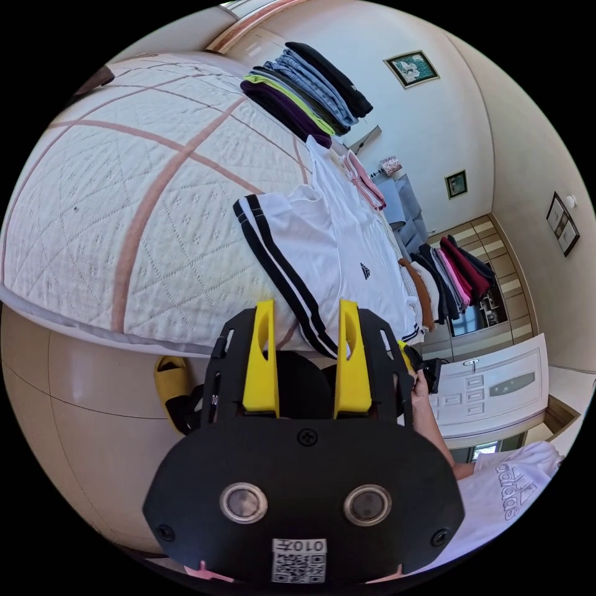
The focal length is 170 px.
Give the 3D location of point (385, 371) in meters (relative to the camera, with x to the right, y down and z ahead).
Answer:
(0.040, 0.032, 0.072)

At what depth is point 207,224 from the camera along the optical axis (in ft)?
0.46

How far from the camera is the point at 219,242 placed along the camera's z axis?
148 millimetres

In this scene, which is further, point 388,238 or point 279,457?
point 388,238

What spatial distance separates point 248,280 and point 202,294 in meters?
0.05

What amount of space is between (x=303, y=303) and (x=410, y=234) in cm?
374.1

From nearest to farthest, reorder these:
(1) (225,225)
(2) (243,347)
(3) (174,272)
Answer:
(2) (243,347)
(3) (174,272)
(1) (225,225)

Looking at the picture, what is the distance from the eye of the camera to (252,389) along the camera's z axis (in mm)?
67

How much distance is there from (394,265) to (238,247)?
728 millimetres

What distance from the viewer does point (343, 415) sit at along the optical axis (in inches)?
2.40

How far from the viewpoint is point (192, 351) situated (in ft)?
0.60

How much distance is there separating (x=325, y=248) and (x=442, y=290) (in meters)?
0.76

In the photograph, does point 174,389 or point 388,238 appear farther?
point 388,238

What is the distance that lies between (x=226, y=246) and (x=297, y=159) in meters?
0.34

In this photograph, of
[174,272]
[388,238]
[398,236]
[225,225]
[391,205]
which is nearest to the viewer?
[174,272]

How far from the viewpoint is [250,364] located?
77 millimetres

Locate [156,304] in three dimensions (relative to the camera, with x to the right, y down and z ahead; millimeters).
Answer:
(-125, 0, 122)

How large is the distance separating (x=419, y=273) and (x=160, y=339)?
1.02m

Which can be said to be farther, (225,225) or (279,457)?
(225,225)

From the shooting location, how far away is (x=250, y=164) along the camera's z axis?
19.3 centimetres

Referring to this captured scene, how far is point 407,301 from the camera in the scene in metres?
0.65

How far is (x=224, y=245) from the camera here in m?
0.15

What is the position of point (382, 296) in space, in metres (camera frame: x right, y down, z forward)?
(0.224, -0.021, 0.439)
